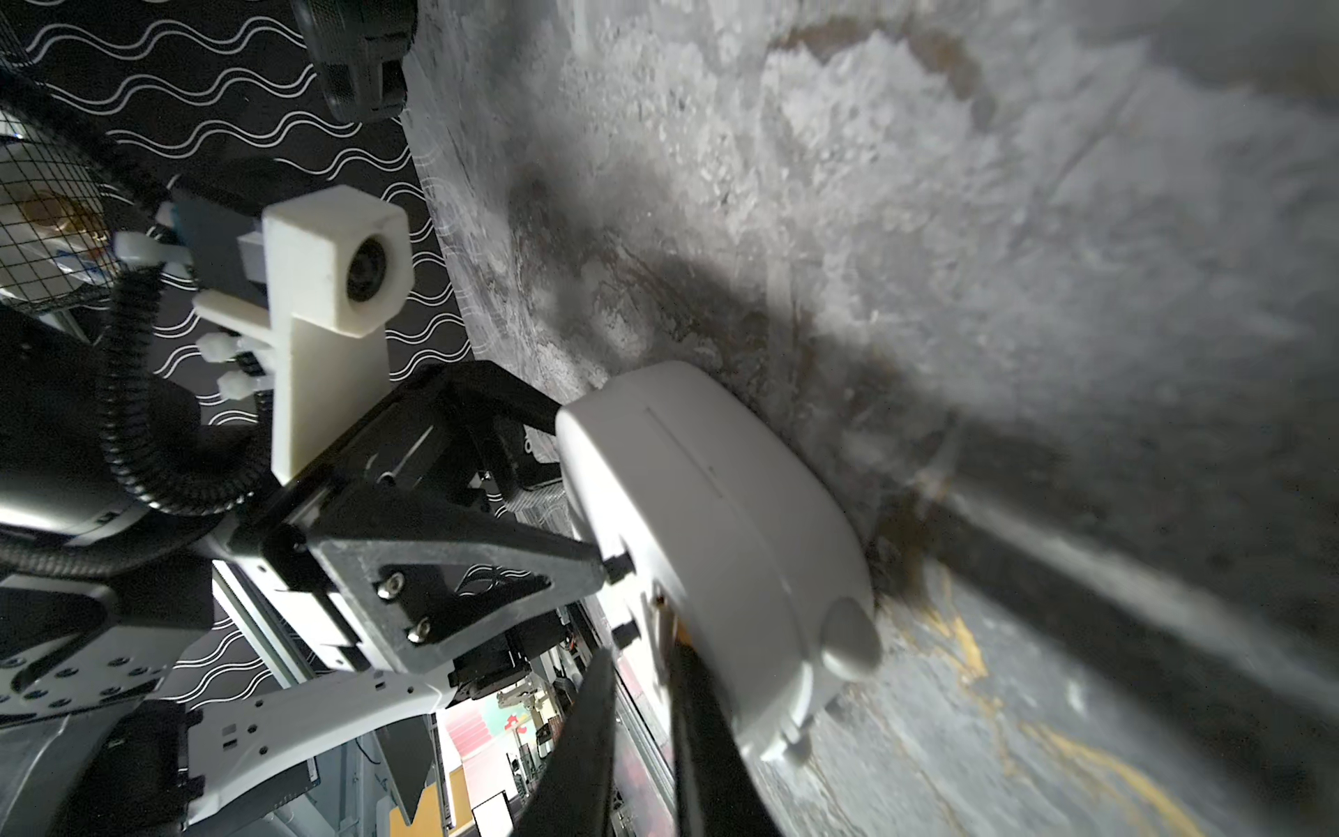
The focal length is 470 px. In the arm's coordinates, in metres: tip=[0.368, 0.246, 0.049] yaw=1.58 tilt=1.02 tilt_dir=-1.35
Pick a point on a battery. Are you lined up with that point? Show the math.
Battery: pixel (667, 620)
Spot straight below the gripper: (815, 567)
Gap right in the image ≈ -0.004 m
Gap up in the image ≈ 0.008 m, ignoring height (the point only appears below the landing spot because of the viewpoint)
Image right, in the arm's axes = (cos(yaw), sin(yaw)) = (cos(1.58), sin(1.58)) = (-0.009, 1.000)
Image up, in the arm's axes = (-sin(yaw), cos(yaw)) = (-1.000, -0.009)
Move = gap right × image right + gap up × image up = -0.004 × (-0.009, 1.000) + 0.008 × (-1.000, -0.009) = (-0.008, -0.004) m
New position = tip + move = (0.368, 0.246) + (-0.008, -0.004) = (0.360, 0.242) m
Distance to move = √((-0.008)² + (-0.004)²) = 0.009 m
Lined up (within 0.02 m)? 0.009 < 0.02, so yes
